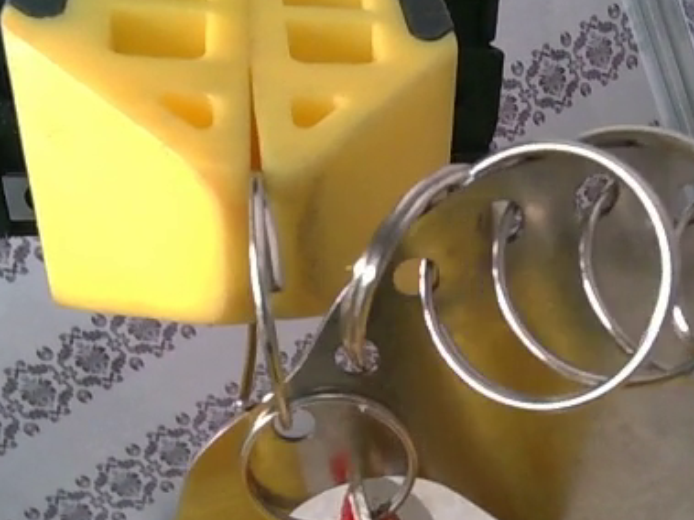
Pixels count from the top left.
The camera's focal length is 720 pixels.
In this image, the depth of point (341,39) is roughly 0.090 m.
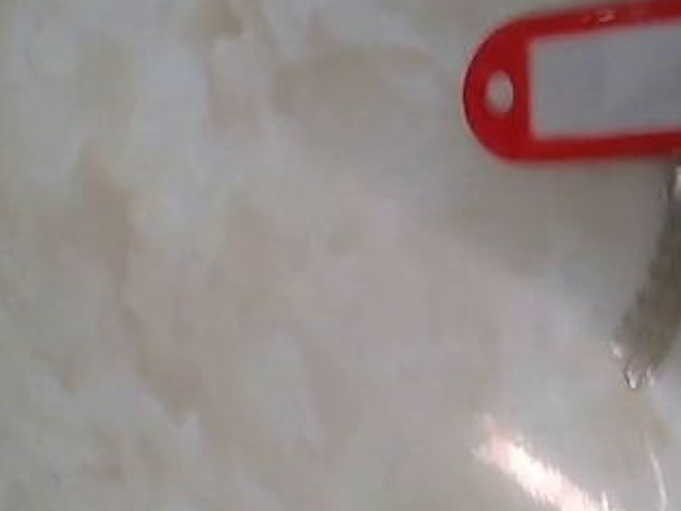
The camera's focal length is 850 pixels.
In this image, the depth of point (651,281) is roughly 0.122 m.
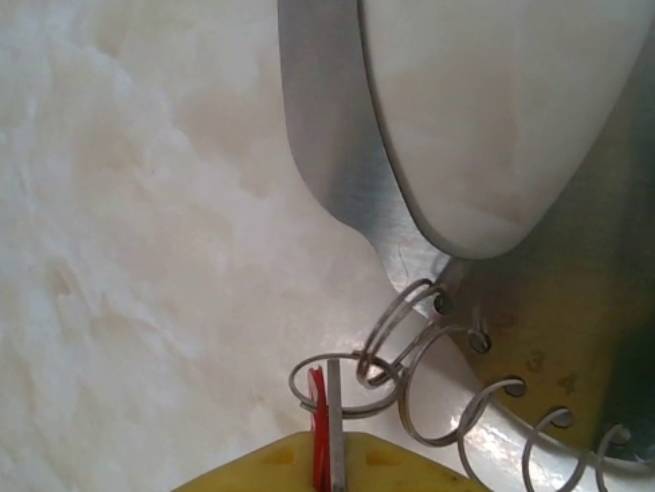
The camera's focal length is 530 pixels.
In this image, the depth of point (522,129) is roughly 0.091 m.
